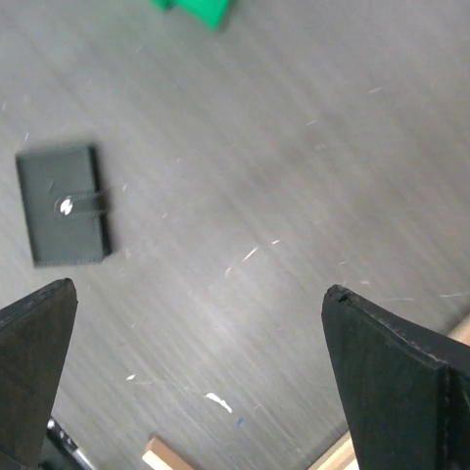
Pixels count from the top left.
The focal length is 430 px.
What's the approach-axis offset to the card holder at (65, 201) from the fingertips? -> About 18.6 centimeters
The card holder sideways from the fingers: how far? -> 12.1 centimeters left
